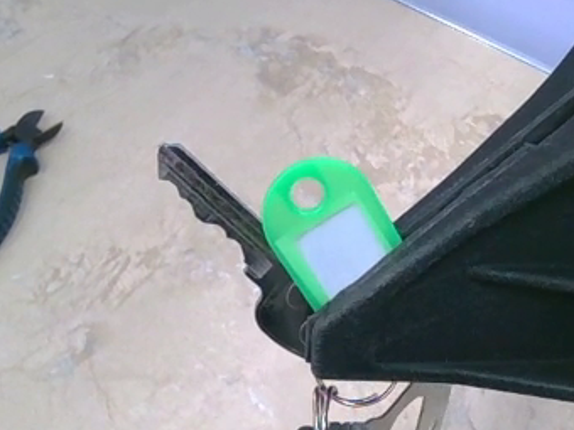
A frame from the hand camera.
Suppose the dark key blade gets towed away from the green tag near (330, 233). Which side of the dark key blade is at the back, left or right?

Right

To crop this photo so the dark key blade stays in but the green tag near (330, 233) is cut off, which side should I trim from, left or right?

Right

